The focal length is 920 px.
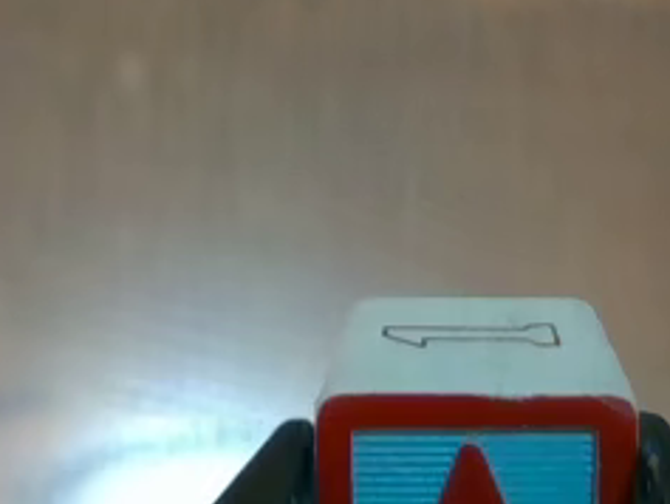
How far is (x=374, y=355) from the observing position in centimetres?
9.3

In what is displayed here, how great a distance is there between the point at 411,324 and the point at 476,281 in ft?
0.817

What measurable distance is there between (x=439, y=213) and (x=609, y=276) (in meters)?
0.068

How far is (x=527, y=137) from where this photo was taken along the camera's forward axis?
13.46 inches

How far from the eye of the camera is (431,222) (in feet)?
1.142

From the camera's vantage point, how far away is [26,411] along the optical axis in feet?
1.219

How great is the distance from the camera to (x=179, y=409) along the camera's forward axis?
0.363 meters

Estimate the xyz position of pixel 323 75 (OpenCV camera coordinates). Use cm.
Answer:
(-0.4, -6.8, 35.2)

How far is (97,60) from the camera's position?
1.197 ft

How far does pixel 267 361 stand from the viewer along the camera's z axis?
0.358 meters

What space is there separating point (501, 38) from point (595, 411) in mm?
280

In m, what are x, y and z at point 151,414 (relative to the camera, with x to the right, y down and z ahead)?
(-0.067, 0.060, 0.365)

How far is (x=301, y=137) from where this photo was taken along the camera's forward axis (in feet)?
1.162

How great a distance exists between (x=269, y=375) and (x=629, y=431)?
0.923 feet

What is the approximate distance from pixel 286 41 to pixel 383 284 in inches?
3.96

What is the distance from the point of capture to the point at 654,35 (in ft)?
1.096

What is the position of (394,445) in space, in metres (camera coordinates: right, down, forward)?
(0.006, 0.017, 0.085)

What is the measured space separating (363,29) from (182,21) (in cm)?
7.0
